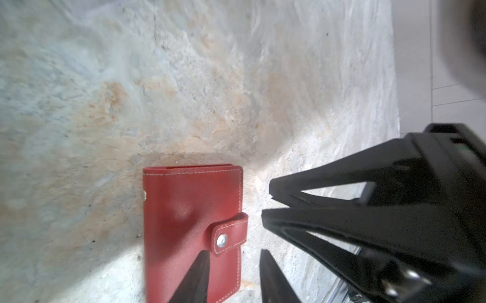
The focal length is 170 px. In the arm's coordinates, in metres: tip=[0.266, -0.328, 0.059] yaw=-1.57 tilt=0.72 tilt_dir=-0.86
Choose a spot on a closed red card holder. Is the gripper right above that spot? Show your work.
Closed red card holder: at (192, 210)
Going straight down, the gripper lands at: (204, 233)
Offset right in the picture ≈ -0.010 m
Offset up in the picture ≈ 0.017 m
Picture right, in the arm's axes = (cos(yaw), sin(yaw)) = (cos(-1.57), sin(-1.57)) = (0.001, -1.000)
Picture up, in the arm's axes = (-sin(yaw), cos(yaw)) = (1.000, 0.001)
Move = offset right * picture right + offset up * picture up = -0.010 * (0.001, -1.000) + 0.017 * (1.000, 0.001) = (0.017, 0.010) m
Goal = tip + move = (0.266, -0.328) + (0.017, 0.010) = (0.283, -0.318) m
Distance to move = sqrt(0.017^2 + 0.010^2) = 0.01972 m
Lined up (within 0.02 m)? 0.01972 < 0.02, so yes
